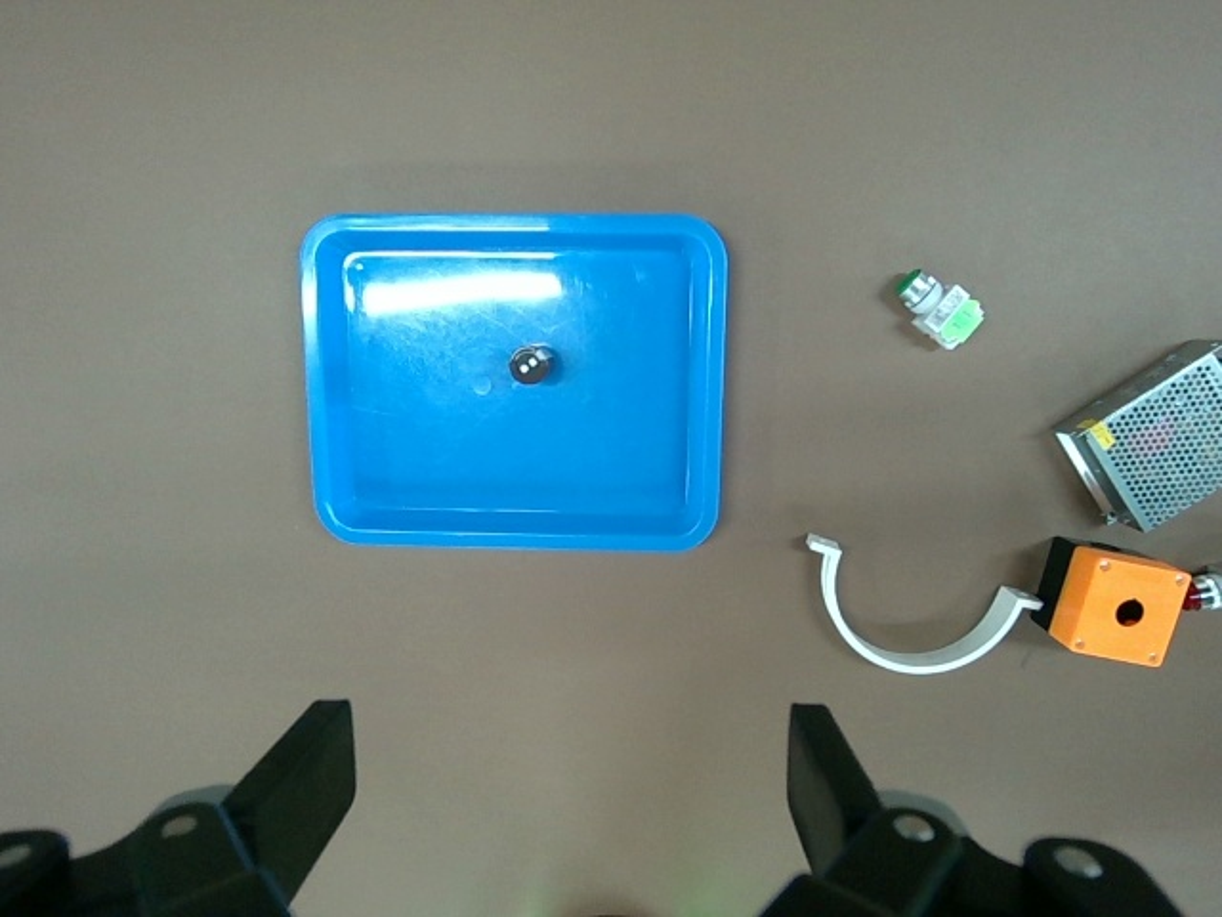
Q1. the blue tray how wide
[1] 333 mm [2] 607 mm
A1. 1

